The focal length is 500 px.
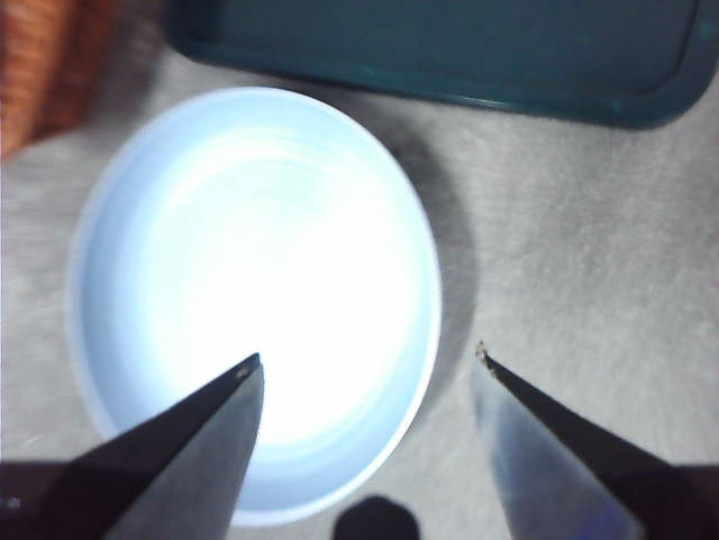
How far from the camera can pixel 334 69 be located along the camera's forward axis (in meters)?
0.250

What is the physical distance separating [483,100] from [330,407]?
0.160 meters

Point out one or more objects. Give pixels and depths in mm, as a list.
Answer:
- blue plate (253,282): 264 mm

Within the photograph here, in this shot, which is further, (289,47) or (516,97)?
(289,47)

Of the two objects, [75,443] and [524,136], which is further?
[75,443]

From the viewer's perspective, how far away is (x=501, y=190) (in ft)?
0.736

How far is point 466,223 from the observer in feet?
0.751

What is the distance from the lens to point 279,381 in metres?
0.257

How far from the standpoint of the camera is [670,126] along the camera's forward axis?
203 millimetres

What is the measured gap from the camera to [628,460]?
0.081m

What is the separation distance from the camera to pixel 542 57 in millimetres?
218

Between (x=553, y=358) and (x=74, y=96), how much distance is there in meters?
0.283

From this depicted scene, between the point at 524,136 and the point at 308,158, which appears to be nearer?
the point at 524,136

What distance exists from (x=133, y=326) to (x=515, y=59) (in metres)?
0.244

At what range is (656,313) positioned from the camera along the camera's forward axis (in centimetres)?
20.3

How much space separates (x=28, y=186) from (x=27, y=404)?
0.450ft

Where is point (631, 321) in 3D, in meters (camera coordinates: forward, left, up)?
(0.205, -0.106, -0.021)

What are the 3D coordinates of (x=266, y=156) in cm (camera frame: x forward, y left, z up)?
(26.5, 5.3, 5.8)
